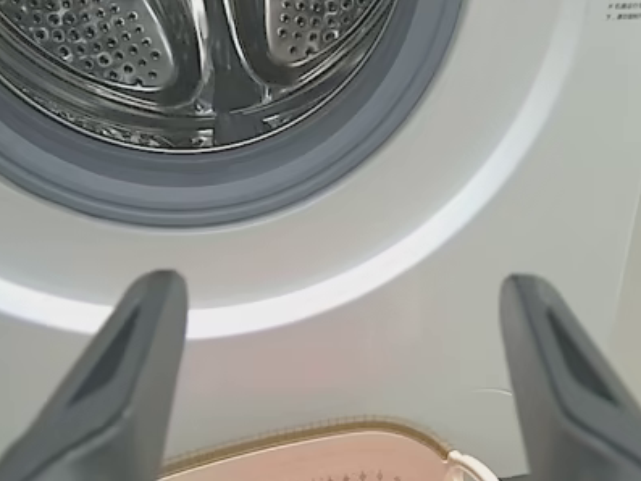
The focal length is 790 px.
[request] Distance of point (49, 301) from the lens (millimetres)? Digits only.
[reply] 508
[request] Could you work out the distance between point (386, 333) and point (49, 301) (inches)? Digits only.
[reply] 8.6
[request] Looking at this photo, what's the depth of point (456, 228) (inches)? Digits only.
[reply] 19.8
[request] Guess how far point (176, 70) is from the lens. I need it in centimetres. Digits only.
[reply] 81.7
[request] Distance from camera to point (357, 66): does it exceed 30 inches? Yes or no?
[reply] no
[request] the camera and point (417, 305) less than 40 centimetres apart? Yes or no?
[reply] no
